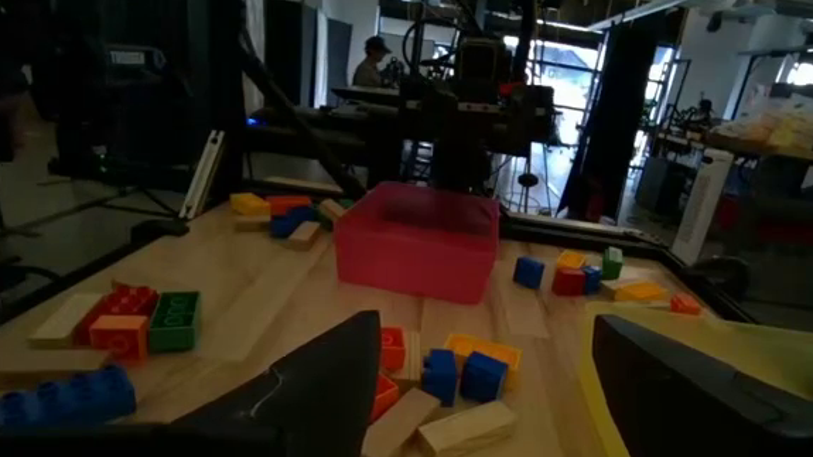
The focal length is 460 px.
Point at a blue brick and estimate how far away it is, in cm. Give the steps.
Pixel: (487, 369)
Edge pixels: (462, 373), (504, 383)
Size in pixels = √((504 − 462)² + (383 − 373)²) = 43 px
Actual size ≈ 3.2 cm
Depth = focal length × actual size ÷ size in pixels = 460 × 3.2 ÷ 43 = 34.2 cm
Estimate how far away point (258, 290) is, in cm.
48.1
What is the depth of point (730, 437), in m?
0.06
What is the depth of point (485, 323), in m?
0.49
